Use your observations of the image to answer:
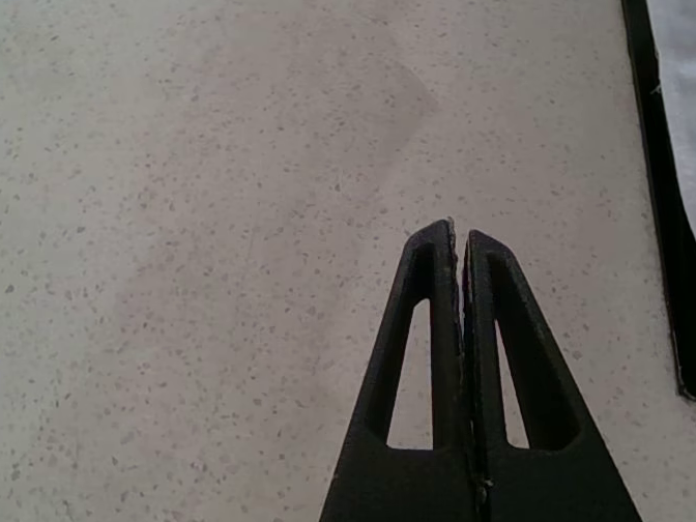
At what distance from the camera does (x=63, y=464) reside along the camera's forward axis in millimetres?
301

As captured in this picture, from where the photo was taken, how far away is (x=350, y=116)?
412 mm

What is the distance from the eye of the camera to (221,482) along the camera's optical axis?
0.294 metres

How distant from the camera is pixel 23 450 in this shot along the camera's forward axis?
12.05 inches

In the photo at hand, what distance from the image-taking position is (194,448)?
0.302m

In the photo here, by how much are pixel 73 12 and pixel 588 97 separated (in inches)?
13.78

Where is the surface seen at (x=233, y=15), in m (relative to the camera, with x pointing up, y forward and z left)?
(0.168, 0.469, 0.077)

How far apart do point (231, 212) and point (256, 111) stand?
7.8 centimetres

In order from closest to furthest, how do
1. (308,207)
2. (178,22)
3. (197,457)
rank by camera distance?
(197,457) → (308,207) → (178,22)

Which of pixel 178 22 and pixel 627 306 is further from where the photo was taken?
pixel 178 22

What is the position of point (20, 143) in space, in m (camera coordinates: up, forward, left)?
(0.069, 0.407, 0.192)

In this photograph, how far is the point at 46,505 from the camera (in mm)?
292

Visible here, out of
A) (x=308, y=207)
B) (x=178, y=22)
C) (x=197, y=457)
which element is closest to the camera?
(x=197, y=457)

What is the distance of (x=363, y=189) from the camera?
0.379m

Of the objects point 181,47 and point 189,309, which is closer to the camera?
point 189,309

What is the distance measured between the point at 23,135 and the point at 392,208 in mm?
225

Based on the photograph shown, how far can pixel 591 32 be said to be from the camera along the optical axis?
0.452 m

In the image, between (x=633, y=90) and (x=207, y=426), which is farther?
(x=633, y=90)

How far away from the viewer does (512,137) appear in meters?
0.399

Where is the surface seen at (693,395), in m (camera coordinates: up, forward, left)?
(-0.063, 0.304, -0.162)

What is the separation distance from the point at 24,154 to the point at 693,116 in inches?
15.33

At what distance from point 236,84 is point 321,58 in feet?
0.190

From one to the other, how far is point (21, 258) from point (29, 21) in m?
0.199
